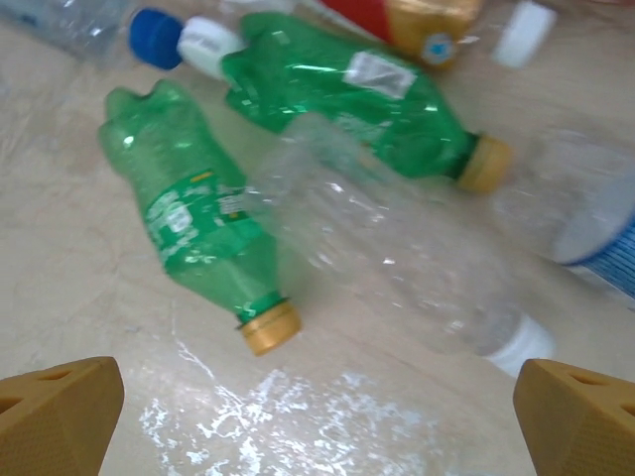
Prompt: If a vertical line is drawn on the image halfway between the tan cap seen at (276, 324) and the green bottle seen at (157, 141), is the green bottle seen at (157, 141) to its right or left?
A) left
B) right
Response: A

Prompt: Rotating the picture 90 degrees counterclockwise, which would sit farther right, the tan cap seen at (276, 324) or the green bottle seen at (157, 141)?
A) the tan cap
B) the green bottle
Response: A

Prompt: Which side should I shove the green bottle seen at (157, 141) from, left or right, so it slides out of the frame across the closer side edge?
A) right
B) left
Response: A

